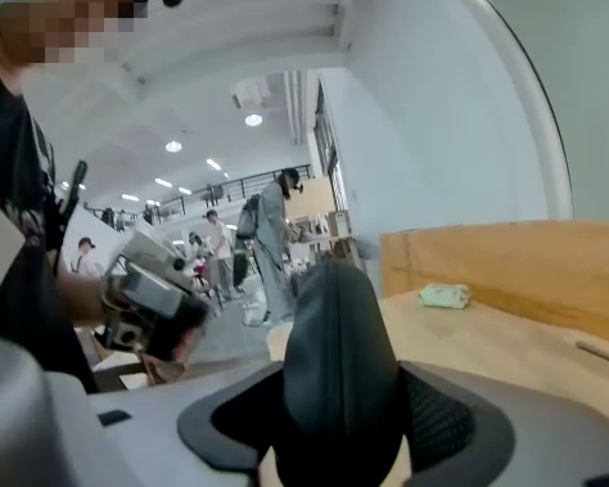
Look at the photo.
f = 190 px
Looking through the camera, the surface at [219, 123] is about 4.65 metres away.
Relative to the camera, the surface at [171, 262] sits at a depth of 0.22 metres.
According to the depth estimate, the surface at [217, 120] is 4.55 metres from the camera.
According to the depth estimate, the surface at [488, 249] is 0.46 metres from the camera.
